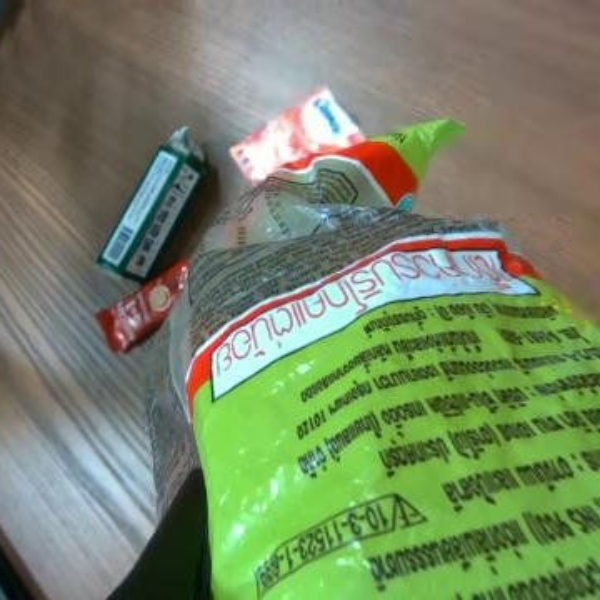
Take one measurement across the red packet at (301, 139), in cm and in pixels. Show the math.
Actual size ~ 7.8 cm
Opposite edges: (243, 177), (344, 112)
Size in the image = sqrt((344 - 243)**2 + (177 - 112)**2) = 120 px
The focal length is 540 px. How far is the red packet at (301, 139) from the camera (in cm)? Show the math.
Depth = focal length * actual size / size in the image = 540 * 7.8 / 120 = 35.1 cm
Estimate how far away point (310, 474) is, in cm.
6.5
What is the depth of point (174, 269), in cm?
36.9
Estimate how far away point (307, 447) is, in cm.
6.8
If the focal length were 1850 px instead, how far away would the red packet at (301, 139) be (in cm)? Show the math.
Depth = focal length * actual size / size in the image = 1850 * 7.8 / 120 = 120.2 cm
